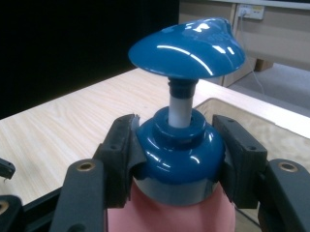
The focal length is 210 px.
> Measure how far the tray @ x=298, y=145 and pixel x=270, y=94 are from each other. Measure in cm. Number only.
175.5
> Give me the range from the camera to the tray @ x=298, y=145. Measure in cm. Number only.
27.9
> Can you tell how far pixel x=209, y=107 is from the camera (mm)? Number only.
351
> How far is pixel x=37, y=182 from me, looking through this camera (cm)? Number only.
31.4
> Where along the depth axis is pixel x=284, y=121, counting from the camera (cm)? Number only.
42.1
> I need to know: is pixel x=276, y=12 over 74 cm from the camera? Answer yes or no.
yes
